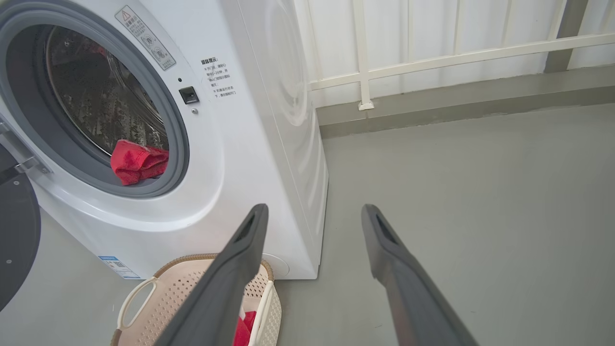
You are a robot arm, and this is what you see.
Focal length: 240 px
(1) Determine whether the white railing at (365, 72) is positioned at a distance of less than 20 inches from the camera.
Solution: no
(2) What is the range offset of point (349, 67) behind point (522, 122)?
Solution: 9.2 inches
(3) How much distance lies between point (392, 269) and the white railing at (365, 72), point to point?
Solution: 47.8 inches
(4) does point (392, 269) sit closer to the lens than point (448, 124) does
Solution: yes
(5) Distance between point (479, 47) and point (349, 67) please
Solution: 23.1 inches
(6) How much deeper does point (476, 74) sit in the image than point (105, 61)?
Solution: 20.7 inches
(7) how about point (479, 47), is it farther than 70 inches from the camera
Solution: no
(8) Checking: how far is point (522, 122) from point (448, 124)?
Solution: 10.6 inches
